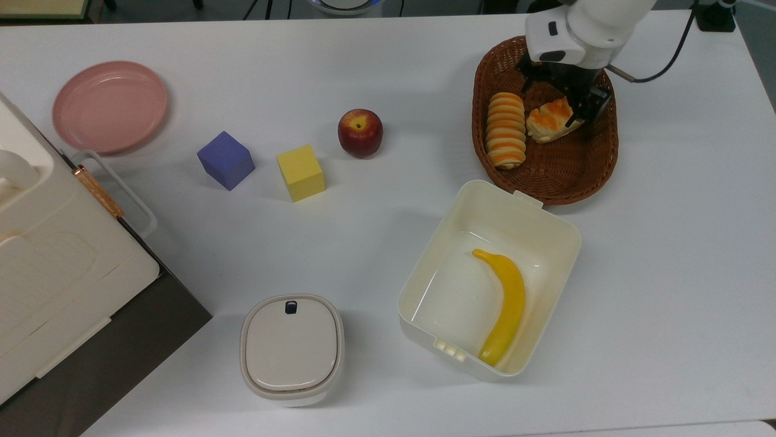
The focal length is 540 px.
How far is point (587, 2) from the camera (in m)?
0.655
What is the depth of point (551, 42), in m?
0.715
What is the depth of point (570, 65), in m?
0.755
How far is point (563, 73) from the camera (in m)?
0.777
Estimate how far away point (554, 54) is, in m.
0.722
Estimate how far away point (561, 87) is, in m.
0.841
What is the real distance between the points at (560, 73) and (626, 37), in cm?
10.8
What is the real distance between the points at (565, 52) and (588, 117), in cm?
16.3
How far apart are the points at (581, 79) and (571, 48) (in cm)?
7.9
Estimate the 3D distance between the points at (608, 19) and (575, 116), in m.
0.233
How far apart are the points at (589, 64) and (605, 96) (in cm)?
9.5
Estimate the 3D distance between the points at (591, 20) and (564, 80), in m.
0.125
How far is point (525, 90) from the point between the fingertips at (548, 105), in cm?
4.7
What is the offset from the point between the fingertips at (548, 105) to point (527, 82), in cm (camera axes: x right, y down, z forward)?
-4.2, -3.3, -2.2
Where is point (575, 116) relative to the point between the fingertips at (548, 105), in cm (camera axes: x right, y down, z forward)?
2.9, 2.6, -4.6
